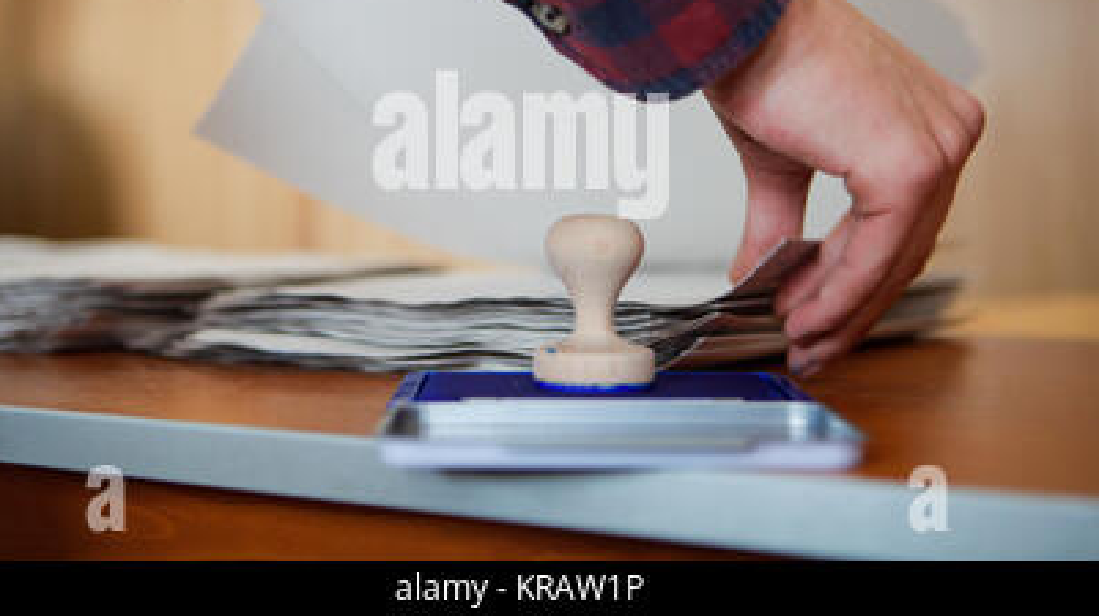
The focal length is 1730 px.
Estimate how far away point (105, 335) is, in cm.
59.2
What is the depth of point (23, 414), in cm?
46.4
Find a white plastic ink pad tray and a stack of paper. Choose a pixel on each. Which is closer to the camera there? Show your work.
White plastic ink pad tray: at (615, 422), depth ≈ 43.1 cm
Stack of paper: at (513, 321), depth ≈ 51.3 cm
Depths: 43.1 < 51.3
Answer: white plastic ink pad tray
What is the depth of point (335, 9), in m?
0.643
